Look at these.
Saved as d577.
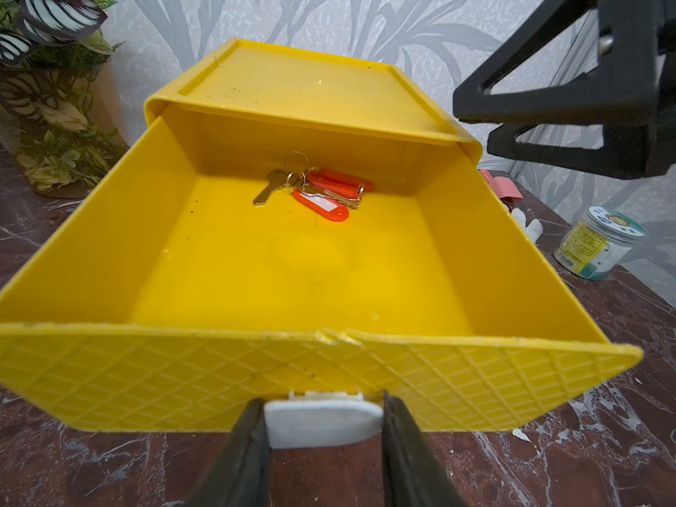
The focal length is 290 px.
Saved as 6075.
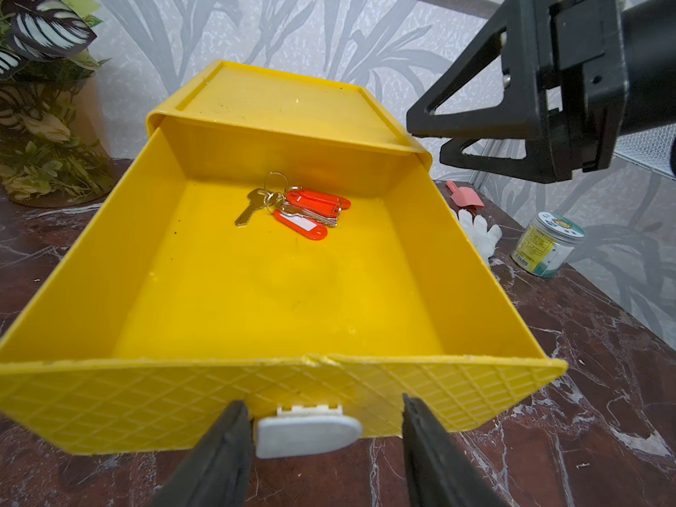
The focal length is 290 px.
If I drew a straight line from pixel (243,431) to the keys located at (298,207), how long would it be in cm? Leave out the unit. 17.0
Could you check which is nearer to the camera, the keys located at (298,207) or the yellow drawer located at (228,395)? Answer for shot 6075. yellow drawer
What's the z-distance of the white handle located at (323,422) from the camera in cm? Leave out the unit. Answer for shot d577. 8.3
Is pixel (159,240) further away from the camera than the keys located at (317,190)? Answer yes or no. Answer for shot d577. no
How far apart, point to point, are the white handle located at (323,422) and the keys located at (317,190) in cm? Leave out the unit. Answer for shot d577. 16.1
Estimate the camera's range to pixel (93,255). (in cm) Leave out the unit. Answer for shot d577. 10.6
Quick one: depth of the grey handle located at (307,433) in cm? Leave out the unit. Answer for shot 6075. 10.1
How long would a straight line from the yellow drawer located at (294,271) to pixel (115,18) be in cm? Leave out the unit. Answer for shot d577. 59.4
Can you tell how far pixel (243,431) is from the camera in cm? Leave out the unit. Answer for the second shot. 8.9
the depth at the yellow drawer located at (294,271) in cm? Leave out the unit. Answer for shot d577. 16.9
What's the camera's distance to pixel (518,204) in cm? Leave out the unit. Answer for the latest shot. 79.3
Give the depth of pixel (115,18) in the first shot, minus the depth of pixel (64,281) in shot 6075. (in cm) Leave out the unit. 36.2
